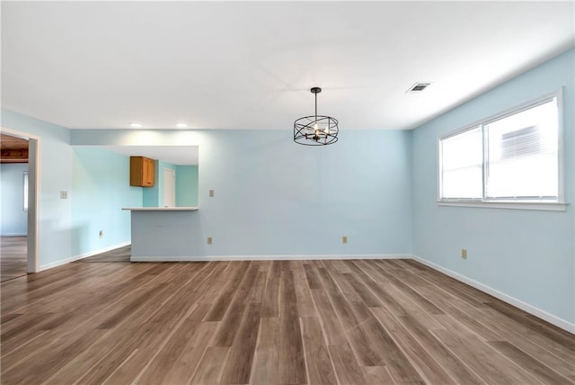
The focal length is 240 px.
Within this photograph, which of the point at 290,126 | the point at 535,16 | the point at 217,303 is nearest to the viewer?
the point at 535,16

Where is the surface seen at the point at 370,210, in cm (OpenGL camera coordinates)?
(157, -33, -446)

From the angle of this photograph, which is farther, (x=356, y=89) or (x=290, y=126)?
(x=290, y=126)

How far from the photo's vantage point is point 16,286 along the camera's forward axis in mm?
3055

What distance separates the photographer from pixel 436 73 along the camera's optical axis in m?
2.41

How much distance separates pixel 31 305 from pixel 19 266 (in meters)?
2.39

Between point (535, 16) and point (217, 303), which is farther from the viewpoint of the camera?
point (217, 303)

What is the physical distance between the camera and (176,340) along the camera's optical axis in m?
1.86

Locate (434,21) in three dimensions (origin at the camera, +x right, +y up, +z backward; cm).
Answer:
(106, 123, -170)

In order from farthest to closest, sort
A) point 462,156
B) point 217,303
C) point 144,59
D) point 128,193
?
point 128,193
point 462,156
point 217,303
point 144,59

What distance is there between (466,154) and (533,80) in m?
1.09

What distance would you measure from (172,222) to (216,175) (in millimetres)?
1201

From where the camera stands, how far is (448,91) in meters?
2.81

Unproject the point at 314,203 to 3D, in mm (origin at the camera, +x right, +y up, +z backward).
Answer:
(515, -211, -4434)

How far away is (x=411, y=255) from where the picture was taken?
14.5 ft

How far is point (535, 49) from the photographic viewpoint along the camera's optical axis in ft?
6.57

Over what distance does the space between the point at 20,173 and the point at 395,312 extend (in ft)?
37.4

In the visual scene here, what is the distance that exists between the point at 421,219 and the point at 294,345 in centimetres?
342

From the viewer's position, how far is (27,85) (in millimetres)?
2643

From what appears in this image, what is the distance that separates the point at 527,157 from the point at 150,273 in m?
4.92

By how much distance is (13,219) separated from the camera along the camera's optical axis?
764 cm

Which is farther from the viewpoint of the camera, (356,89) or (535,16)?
(356,89)

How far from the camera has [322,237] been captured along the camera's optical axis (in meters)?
4.42
